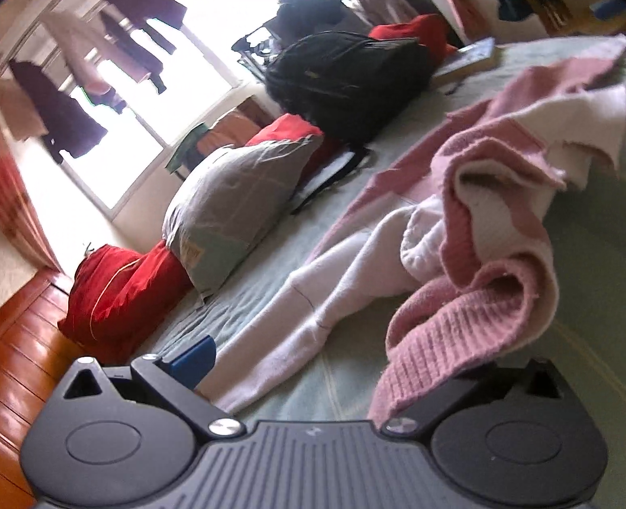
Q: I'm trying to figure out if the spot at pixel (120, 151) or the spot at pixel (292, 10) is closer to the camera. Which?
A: spot at pixel (292, 10)
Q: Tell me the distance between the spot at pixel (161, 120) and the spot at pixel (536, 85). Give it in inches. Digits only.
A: 101.3
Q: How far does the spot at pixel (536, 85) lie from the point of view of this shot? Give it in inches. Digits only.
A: 11.3
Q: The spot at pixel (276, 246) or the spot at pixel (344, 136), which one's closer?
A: spot at pixel (276, 246)
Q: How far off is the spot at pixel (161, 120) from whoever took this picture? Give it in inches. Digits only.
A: 83.4
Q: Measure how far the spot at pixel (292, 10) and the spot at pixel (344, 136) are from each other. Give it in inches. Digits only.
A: 55.1
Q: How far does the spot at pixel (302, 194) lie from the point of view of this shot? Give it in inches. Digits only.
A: 25.7
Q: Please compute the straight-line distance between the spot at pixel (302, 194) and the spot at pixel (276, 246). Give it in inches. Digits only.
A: 5.9
